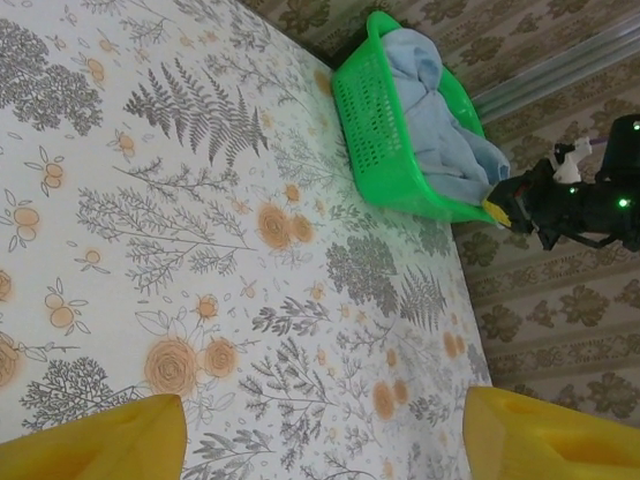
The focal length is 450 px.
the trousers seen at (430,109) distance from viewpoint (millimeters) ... 621
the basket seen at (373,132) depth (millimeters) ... 546
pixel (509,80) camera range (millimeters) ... 811
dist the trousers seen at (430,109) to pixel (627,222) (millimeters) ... 280
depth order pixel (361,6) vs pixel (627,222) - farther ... pixel (361,6)
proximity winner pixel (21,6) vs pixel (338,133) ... pixel (21,6)
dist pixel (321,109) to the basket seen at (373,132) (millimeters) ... 78
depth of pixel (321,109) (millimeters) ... 576
